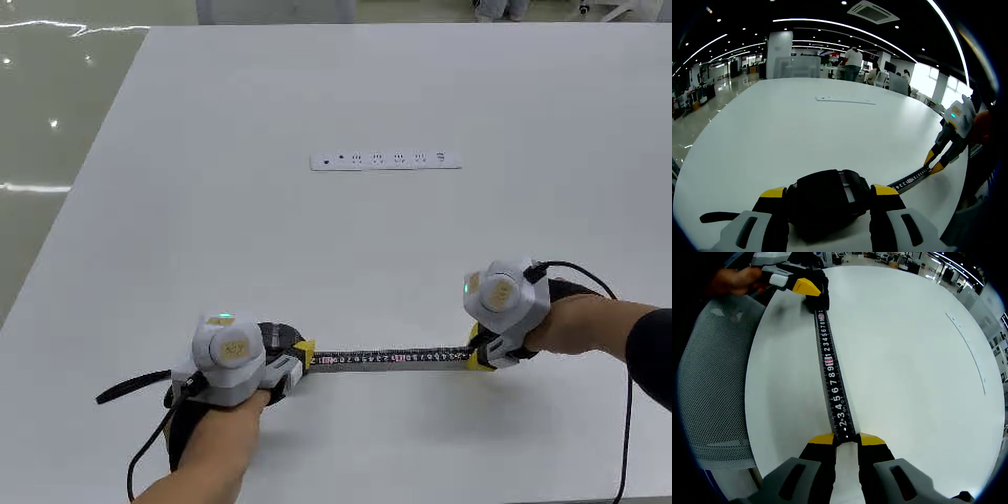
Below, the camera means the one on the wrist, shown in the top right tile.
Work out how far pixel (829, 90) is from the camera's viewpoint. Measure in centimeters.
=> The depth is 60.1 cm.
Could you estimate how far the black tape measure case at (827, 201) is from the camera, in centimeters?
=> I'd estimate 6.7 cm.
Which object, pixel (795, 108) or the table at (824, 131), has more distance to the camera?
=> Pixel (795, 108) is deeper.
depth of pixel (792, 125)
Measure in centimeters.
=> 27.4 cm, roughly.
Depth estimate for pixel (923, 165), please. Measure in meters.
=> The camera is 0.209 m from pixel (923, 165).
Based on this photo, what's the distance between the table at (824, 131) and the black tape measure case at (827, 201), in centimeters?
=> Estimated: 21.5 cm.
